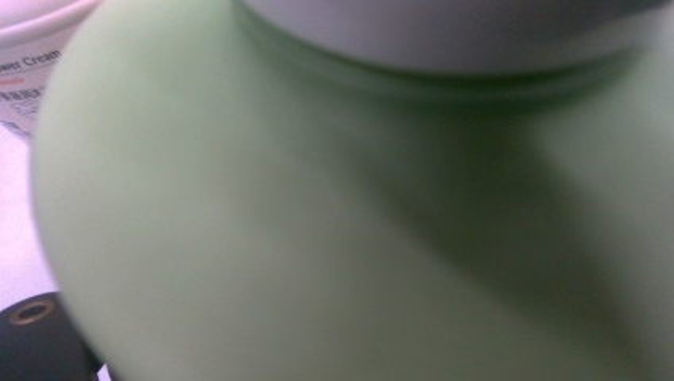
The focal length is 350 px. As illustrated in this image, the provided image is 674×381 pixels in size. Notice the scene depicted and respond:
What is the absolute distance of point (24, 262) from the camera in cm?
22.3

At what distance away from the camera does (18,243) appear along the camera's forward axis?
0.757ft

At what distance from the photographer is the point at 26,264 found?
0.730 ft

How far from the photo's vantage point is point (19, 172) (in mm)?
262
